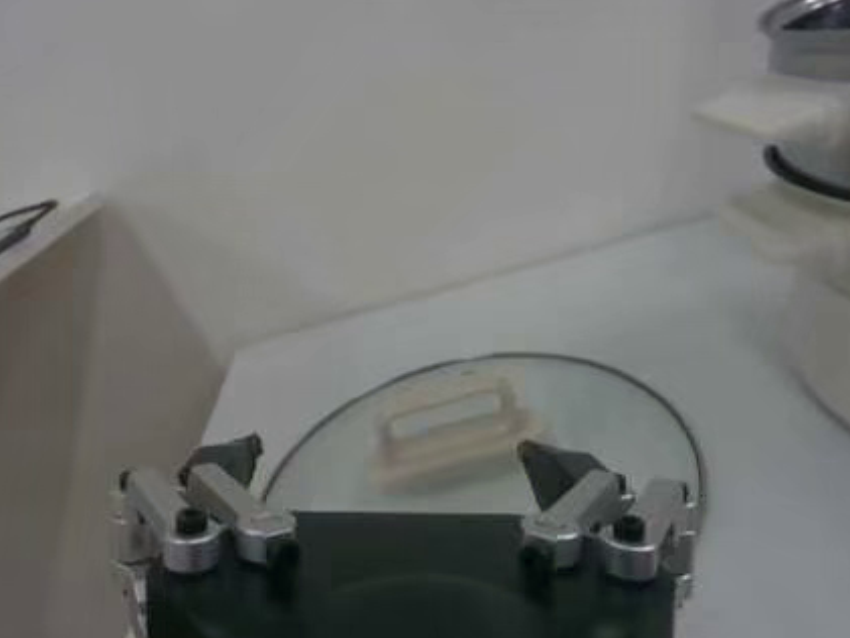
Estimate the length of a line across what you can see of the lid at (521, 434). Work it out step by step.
Real span: about 26.8 cm
Edges: (307, 434), (691, 434)
Apparent span = 691 - 307 = 384 px
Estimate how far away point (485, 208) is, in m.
0.66
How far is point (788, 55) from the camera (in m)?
0.30
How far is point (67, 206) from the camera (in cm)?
60.3
